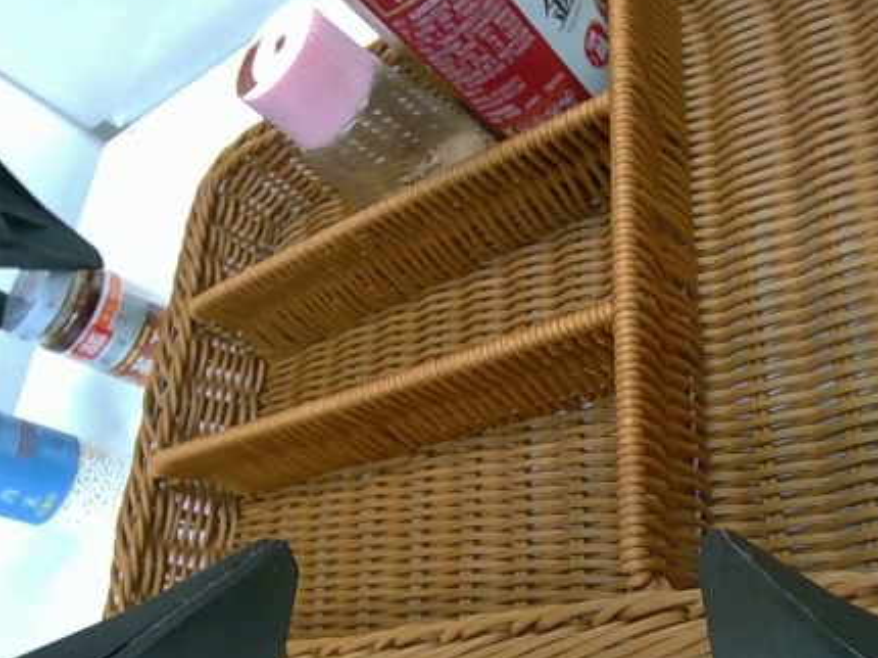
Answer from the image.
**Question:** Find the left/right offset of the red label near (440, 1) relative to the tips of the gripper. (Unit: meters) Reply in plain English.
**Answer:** The left/right gap between the gripper fingers and the red label near (440, 1) measures 0.019 m left.

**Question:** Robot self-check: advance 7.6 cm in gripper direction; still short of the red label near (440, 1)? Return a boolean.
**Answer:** True

